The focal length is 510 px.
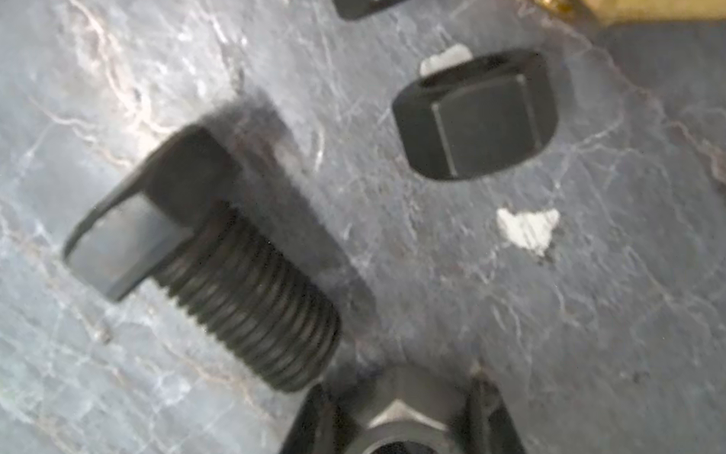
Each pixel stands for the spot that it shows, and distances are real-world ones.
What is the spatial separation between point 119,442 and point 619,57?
0.11 m

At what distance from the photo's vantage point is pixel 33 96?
8.5 cm

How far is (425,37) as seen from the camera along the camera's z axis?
0.08 metres

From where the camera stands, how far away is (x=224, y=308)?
0.08 m

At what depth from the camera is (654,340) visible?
0.10 m

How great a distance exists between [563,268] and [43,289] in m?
0.09

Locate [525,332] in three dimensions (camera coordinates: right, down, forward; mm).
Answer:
(30, 17, 97)

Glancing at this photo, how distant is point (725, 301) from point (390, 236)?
0.202ft

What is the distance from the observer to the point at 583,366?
9.9 cm

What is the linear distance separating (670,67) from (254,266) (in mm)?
73

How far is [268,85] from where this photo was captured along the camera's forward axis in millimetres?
83

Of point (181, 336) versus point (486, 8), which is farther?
point (181, 336)

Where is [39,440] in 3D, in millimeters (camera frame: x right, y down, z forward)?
(-60, 36, 109)

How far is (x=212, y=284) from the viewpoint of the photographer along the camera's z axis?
0.08m

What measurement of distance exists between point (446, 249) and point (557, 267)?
20 millimetres

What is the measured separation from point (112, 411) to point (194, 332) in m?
0.02

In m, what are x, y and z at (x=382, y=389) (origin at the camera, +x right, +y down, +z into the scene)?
(0.004, 0.025, 0.096)

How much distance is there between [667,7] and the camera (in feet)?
0.21

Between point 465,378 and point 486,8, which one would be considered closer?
point 486,8

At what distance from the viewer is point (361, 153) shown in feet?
0.28
